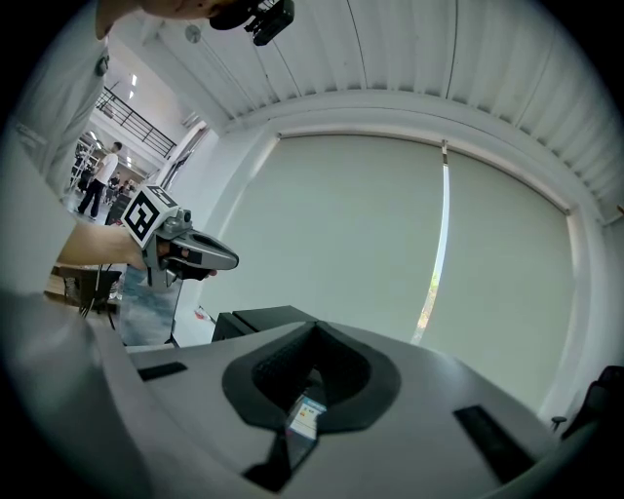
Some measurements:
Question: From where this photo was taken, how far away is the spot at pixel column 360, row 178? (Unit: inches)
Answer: 39.7in

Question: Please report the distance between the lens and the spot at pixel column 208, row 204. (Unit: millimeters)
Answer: 1215mm

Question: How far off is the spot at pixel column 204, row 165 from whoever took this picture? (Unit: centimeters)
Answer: 160.5cm

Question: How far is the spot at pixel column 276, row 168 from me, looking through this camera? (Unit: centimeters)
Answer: 132.0cm

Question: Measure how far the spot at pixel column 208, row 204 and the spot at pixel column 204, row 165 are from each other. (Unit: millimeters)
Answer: 983mm

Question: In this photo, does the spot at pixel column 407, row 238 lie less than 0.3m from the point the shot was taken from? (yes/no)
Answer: No

